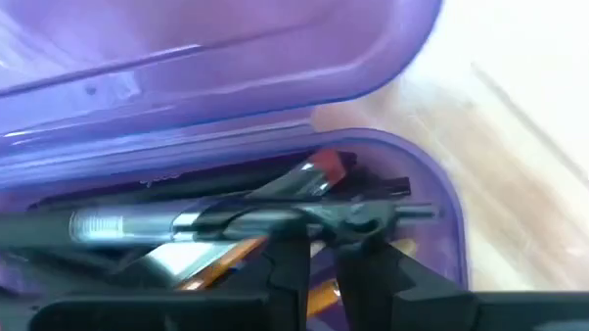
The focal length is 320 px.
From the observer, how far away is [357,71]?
0.356 feet

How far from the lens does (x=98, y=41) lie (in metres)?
0.13

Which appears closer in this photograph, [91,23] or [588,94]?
[588,94]

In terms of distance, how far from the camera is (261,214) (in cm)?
9.6

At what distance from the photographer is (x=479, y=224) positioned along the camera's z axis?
0.346 ft

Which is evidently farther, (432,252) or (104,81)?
(104,81)

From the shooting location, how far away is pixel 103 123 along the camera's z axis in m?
0.13

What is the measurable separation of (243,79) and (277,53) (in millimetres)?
16

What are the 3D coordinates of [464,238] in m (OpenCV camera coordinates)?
(0.057, 0.025, 0.107)

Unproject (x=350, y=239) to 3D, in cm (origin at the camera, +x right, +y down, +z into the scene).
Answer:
(1.5, 2.0, 8.6)

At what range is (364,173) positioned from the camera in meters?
0.11

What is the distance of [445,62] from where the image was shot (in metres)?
0.10

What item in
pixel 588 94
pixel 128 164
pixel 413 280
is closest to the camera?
pixel 413 280

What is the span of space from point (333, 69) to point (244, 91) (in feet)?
0.11

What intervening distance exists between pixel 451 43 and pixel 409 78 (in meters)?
0.02

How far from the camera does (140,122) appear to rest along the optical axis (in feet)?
0.41

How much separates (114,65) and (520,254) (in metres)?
0.17
